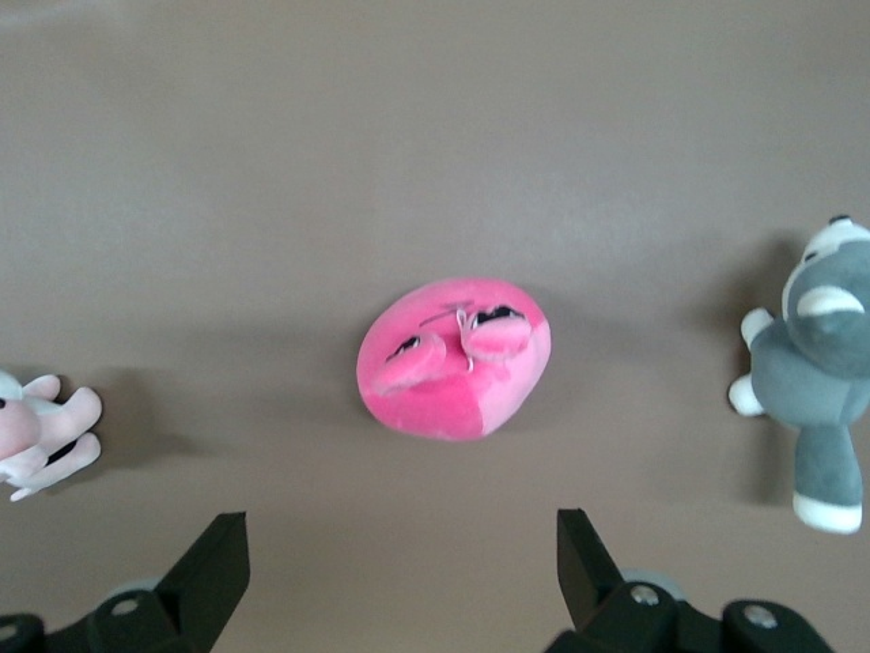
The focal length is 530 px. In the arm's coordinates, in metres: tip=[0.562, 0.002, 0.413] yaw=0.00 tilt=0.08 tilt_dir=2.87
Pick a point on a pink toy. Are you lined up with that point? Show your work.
Pink toy: at (451, 361)
Spot straight below the gripper: (448, 372)
Gap right in the image ≈ 0.003 m
Gap up in the image ≈ 0.009 m
Image right, in the arm's axes = (cos(yaw), sin(yaw)) = (cos(0.00), sin(0.00)) = (1.000, 0.000)
Image up, in the arm's axes = (-sin(yaw), cos(yaw)) = (0.000, 1.000)
Move = gap right · image right + gap up · image up = 0.003 · (1.000, 0.000) + 0.009 · (0.000, 1.000) = (0.003, 0.009) m
Target = tip + move = (0.562, 0.002) + (0.003, 0.009) = (0.565, 0.011) m
Length of the move = √(0.003² + 0.009²) = 0.009 m
Lined up (within 0.02 m)? 0.009 < 0.02, so yes
